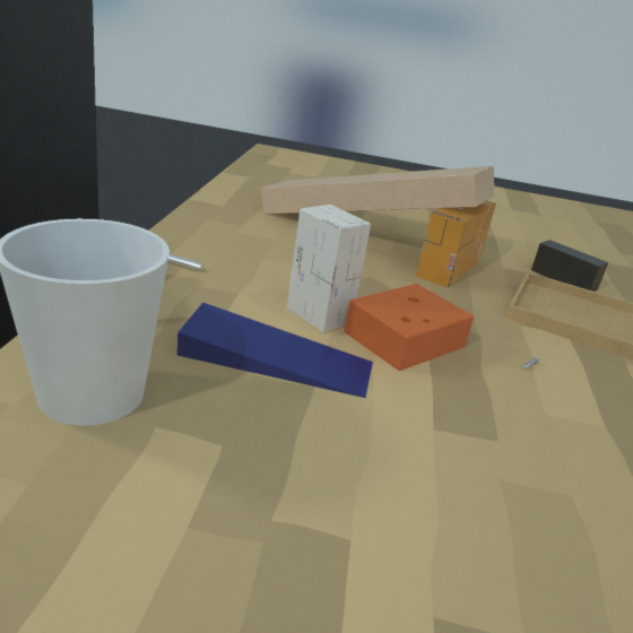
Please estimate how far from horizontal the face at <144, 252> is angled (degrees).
82 degrees

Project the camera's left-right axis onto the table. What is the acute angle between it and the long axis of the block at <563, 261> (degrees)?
47 degrees

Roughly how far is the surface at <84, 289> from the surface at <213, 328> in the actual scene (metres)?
0.132 metres

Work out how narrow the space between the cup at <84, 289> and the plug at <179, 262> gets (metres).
0.149 metres

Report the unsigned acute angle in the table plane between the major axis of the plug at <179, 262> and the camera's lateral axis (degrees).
18 degrees

